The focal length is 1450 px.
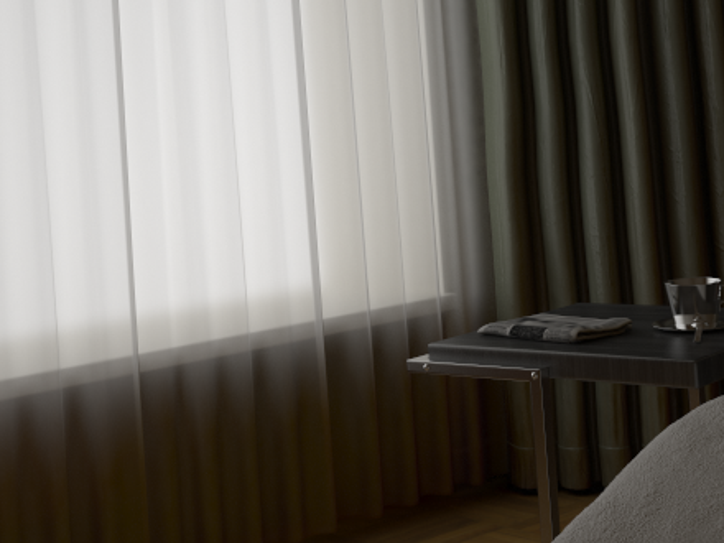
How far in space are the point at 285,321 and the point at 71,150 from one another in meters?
0.60

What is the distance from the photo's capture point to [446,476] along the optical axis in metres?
3.43

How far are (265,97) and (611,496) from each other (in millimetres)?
1444

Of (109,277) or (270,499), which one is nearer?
(109,277)

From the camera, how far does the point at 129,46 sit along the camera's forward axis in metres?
2.86

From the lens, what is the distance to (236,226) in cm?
301

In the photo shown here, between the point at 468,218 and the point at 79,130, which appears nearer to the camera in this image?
the point at 79,130

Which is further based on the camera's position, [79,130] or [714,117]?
[714,117]

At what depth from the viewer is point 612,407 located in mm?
3428

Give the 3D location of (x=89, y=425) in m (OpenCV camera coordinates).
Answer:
(-0.52, 0.29, 2.83)

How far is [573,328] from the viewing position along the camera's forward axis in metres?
2.46

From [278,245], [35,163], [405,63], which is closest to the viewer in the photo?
[35,163]

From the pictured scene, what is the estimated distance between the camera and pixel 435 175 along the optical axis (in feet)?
11.3

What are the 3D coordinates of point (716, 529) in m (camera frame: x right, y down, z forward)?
(0.40, 0.29, 1.71)

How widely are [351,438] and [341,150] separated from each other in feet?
2.09

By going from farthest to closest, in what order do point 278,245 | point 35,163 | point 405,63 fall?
point 405,63 > point 278,245 > point 35,163

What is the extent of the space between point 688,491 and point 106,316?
1362mm

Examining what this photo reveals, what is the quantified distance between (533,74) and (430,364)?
1102 millimetres

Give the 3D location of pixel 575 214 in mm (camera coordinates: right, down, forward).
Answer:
(508, -137, 3478)

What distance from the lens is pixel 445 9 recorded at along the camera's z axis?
11.1 feet

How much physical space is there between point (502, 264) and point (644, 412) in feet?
1.54

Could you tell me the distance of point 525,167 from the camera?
11.4ft

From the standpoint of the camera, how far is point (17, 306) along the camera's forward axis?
2736 mm
